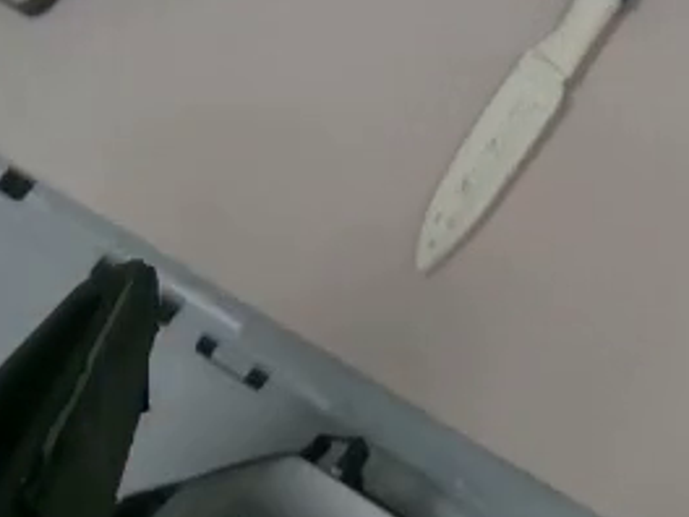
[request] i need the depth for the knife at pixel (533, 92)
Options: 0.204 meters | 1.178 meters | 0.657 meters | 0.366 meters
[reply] 0.366 meters
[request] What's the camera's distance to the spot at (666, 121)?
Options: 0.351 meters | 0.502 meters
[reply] 0.351 meters
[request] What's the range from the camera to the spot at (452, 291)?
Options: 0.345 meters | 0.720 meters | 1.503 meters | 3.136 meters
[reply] 0.345 meters
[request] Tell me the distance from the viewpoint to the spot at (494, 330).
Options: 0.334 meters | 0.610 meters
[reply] 0.334 meters
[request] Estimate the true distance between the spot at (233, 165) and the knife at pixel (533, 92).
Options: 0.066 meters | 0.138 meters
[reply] 0.138 meters
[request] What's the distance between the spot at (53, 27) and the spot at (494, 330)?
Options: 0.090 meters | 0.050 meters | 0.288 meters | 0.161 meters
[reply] 0.288 meters
